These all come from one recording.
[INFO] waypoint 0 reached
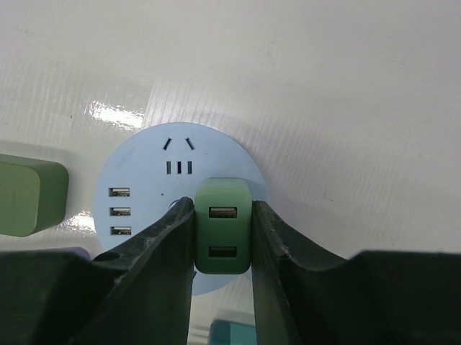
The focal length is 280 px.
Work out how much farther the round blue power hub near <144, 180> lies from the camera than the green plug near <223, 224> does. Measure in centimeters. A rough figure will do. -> 5
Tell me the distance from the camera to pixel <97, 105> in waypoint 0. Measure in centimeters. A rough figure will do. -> 18
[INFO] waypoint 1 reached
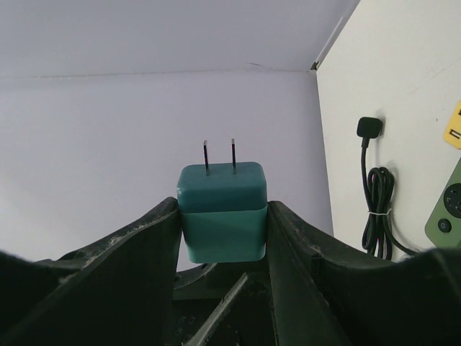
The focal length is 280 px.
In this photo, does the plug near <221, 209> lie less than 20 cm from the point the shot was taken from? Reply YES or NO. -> YES.
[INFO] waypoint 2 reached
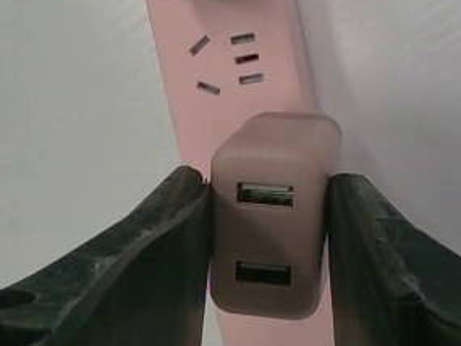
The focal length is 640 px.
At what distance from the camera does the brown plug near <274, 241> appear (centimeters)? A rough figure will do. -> 14
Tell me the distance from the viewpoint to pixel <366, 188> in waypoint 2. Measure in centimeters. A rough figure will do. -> 12
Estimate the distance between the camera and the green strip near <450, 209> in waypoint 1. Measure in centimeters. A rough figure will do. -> 30
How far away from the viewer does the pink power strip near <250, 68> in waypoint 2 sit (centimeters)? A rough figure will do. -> 19
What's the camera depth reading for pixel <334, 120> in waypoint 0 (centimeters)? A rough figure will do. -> 18
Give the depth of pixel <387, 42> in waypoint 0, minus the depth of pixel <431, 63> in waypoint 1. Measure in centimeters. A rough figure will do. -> -18
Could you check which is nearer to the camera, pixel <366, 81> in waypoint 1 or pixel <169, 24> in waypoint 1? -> pixel <366, 81> in waypoint 1
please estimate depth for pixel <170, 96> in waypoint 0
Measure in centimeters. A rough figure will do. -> 18
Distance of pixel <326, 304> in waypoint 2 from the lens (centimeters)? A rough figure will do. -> 21
